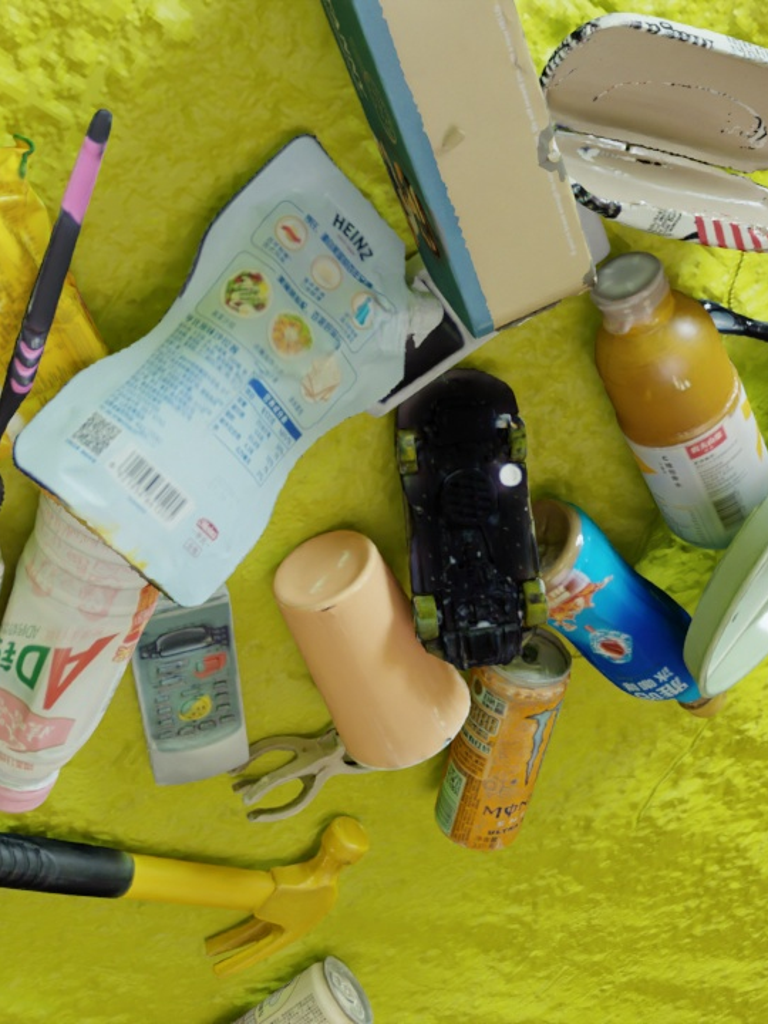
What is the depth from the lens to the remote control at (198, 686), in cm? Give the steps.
Edges: (167, 600), (192, 782)
Physical size parallel to the image plane ~ 10.0 cm
Apparent size = sqrt((192 - 167)**2 + (782 - 600)**2) = 184 px
Focal length ~ 1310 px
Depth = focal length * physical size / apparent size = 1310 * 10.0 / 184 = 71.2 cm
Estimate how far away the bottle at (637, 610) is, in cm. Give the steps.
Edges: (533, 512), (724, 701)
Physical size parallel to the image plane ~ 16.2 cm
Apparent size = sqrt((724 - 533)**2 + (701 - 512)**2) = 269 px
Depth = focal length * physical size / apparent size = 1310 * 16.2 / 269 = 78.9 cm
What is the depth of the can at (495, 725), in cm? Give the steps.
Edges: (539, 628), (467, 848)
Physical size parallel to the image plane ~ 14.3 cm
Apparent size = sqrt((539 - 467)**2 + (848 - 628)**2) = 231 px
Depth = focal length * physical size / apparent size = 1310 * 14.3 / 231 = 81.1 cm
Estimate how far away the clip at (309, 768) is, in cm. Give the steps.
Edges: (241, 799), (340, 739)
Physical size parallel to the image plane ~ 6.9 cm
Apparent size = sqrt((340 - 241)**2 + (799 - 739)**2) = 116 px
Depth = focal length * physical size / apparent size = 1310 * 6.9 / 116 = 77.9 cm
